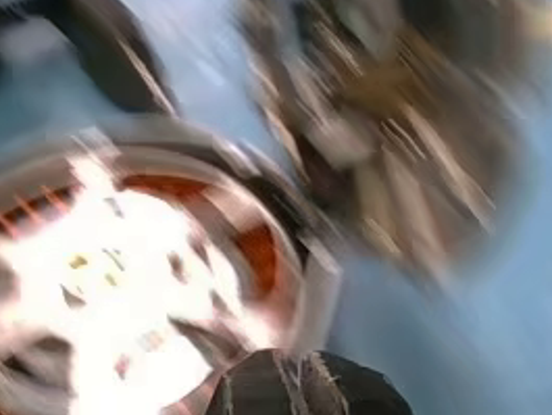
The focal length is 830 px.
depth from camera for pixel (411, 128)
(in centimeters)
Roughly 13.6 cm.
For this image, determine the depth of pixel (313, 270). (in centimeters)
Maybe 16.1 cm.
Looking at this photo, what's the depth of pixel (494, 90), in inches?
Roughly 4.5 in from the viewpoint.
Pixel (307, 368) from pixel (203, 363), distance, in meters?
That's roughly 0.064 m.
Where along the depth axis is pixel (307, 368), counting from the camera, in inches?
Maybe 3.6 in.
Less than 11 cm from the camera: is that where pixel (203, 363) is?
No.
